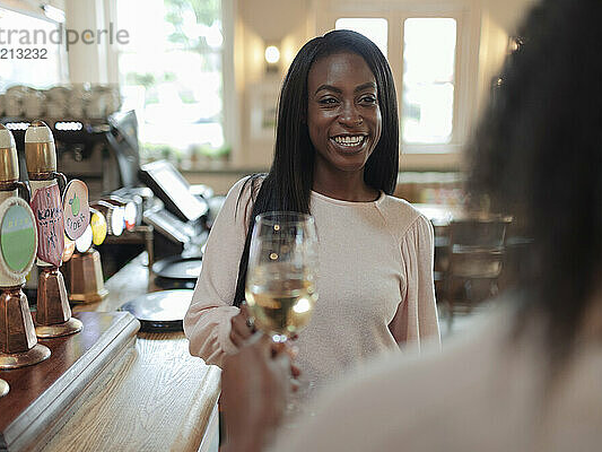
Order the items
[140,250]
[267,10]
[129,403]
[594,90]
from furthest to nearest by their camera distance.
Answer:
[267,10] > [140,250] > [129,403] > [594,90]

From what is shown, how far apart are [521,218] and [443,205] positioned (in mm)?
5803

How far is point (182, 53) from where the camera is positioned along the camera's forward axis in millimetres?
6623

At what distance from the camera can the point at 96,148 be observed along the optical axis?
2717 mm

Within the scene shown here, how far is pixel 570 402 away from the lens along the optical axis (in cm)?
42

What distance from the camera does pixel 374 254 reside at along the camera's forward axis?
4.35ft

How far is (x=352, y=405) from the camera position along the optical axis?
0.45 meters

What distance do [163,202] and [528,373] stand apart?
8.20ft

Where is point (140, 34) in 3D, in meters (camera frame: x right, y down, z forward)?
(-1.69, -2.01, 6.59)

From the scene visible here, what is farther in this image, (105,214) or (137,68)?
(137,68)

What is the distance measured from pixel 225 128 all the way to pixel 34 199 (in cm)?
552

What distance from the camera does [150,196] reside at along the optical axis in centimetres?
266

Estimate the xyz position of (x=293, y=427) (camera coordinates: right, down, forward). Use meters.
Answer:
(-0.01, 0.16, 0.49)

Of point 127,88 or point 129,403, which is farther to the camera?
point 127,88

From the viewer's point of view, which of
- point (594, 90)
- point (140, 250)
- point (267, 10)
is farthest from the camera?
point (267, 10)

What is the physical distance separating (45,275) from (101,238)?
0.54 metres

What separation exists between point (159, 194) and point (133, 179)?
0.15 m

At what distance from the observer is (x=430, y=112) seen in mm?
7111

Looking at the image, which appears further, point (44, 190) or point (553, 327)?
point (44, 190)

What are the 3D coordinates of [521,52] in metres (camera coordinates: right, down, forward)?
(0.16, -0.13, 0.45)

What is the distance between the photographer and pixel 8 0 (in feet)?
13.3

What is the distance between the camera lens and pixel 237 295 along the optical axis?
1296 mm

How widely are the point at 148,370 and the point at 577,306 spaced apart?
3.93 ft
